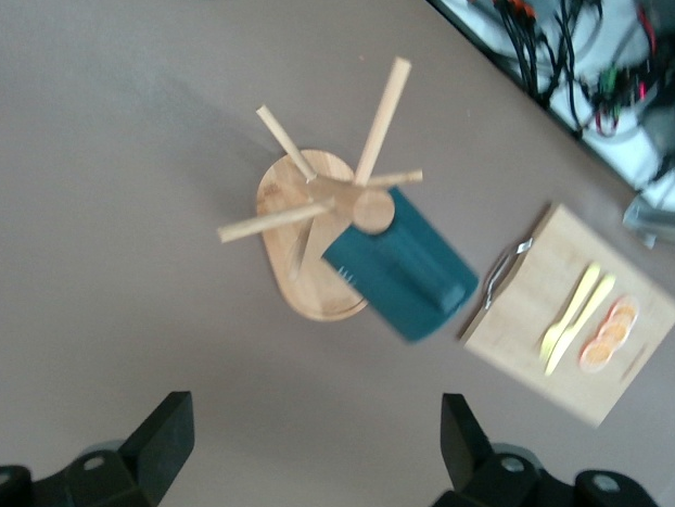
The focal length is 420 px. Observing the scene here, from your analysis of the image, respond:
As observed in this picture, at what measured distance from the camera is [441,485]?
671 millimetres

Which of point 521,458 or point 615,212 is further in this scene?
point 615,212

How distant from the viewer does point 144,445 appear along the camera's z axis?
11.5 centimetres

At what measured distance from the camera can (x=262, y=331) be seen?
540 mm

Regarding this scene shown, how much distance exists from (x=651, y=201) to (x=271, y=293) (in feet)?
1.914

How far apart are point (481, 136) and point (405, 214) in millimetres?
347

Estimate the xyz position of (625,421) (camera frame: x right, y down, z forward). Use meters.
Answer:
(0.518, 0.302, 0.739)

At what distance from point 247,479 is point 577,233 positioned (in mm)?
586

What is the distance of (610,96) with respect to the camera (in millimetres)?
571

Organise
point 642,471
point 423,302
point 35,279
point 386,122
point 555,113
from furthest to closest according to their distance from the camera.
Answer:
point 642,471, point 555,113, point 35,279, point 423,302, point 386,122

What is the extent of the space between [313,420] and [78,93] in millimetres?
486

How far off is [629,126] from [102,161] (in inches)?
27.82

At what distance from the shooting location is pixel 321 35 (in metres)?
0.477

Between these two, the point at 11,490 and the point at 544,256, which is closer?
the point at 11,490

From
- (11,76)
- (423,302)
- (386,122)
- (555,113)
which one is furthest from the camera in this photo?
(555,113)

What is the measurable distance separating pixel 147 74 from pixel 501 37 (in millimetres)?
425

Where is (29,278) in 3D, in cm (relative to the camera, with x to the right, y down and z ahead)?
(-33.8, 2.7, 46.2)

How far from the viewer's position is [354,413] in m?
0.600

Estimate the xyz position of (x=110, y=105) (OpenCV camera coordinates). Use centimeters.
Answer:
(-23.9, -15.5, 44.3)

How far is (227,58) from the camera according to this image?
459 mm

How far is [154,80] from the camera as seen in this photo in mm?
448

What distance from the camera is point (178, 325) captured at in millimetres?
513

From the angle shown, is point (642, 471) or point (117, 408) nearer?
point (117, 408)
